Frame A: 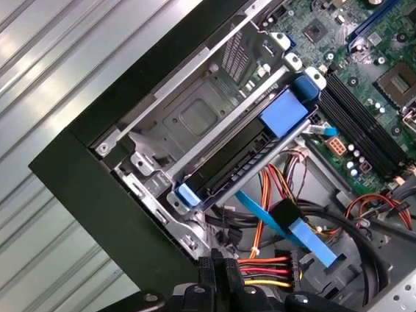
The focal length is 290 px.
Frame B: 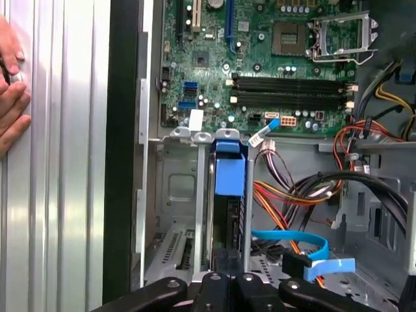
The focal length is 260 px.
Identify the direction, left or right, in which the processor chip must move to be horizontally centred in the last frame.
left
